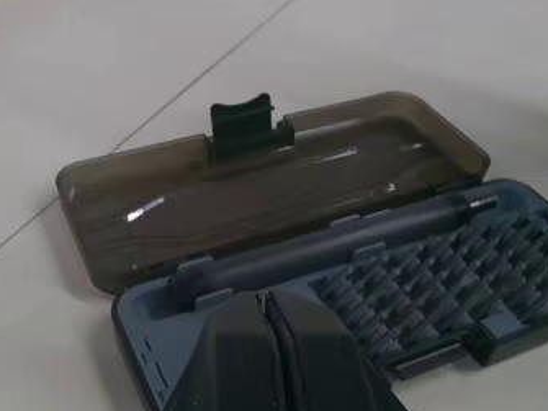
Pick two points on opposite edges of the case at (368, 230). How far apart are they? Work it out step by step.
Real size: about 20.2 cm
Opposite edges: (90, 275), (547, 202)
Size in pixels = sqrt((547 - 90)^2 + (275 - 202)^2) = 463 px
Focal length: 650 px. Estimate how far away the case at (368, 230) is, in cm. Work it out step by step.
Depth = focal length * real size / size in pixels = 650 * 20.2 / 463 = 28.4 cm
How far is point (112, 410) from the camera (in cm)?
23.2
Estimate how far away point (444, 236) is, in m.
0.269
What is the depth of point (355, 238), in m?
0.262
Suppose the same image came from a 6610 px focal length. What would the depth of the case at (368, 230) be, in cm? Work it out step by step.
Depth = focal length * real size / size in pixels = 6610 * 20.2 / 463 = 288.4 cm
